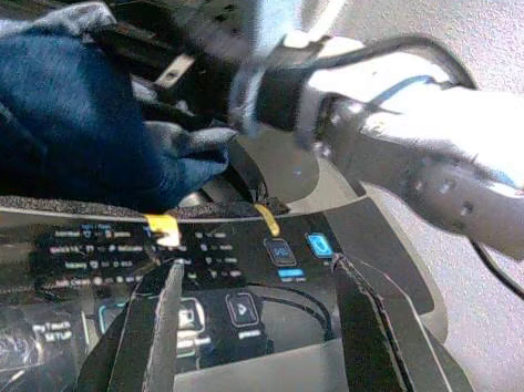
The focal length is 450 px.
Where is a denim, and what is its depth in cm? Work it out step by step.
Location: (26, 98)
Endpoints: (34, 183), (99, 3)
Size in the image = √((99 − 34)² + (183 − 3)²) = 191 px
Physical size ≈ 11.6 cm
Distance = focal length × physical size / size in the image = 450 × 11.6 / 191 = 27.3 cm
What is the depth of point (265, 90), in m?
0.229
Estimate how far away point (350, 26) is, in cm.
75.6
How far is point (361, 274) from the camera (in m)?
0.094
